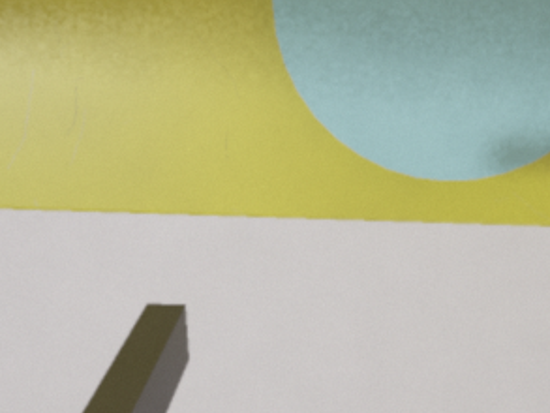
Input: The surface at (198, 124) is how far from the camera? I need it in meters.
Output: 0.229 m.
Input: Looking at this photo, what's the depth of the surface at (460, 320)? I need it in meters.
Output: 1.137 m.
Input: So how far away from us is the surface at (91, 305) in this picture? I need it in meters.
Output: 1.232 m.
